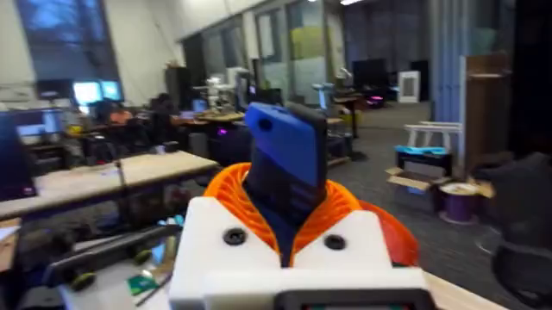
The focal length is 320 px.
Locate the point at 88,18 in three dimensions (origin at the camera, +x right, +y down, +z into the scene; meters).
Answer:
(-3.011, -2.079, 4.948)

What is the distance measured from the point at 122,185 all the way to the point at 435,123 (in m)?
3.196

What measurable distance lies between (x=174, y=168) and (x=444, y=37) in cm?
341.5

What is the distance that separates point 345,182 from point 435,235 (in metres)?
1.497

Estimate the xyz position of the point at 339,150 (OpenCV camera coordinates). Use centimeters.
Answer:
(94.4, 0.0, 500.6)

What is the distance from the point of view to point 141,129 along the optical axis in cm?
382.5

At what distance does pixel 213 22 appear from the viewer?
5.566 m

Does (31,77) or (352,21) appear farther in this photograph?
(352,21)

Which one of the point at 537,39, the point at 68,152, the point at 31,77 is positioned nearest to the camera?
the point at 68,152

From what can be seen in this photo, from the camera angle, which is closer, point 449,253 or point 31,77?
point 449,253

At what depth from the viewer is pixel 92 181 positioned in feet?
5.788

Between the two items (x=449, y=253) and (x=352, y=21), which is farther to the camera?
(x=352, y=21)

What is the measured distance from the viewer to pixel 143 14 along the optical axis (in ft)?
17.970

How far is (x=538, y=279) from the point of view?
1.313 metres

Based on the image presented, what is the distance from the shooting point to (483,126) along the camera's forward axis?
321.7 centimetres

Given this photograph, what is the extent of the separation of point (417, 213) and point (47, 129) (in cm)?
354.5

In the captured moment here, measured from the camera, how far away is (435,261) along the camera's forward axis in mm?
2288

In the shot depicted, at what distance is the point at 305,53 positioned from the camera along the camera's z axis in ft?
16.399

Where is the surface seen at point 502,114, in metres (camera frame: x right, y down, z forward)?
(2.352, -0.375, 3.326)

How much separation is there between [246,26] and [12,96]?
140.70 inches

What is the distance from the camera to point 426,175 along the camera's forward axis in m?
3.292

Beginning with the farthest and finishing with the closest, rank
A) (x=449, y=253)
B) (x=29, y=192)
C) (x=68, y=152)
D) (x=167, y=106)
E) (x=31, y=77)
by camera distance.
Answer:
(x=31, y=77)
(x=167, y=106)
(x=68, y=152)
(x=449, y=253)
(x=29, y=192)

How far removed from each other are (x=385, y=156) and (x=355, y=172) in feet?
2.945
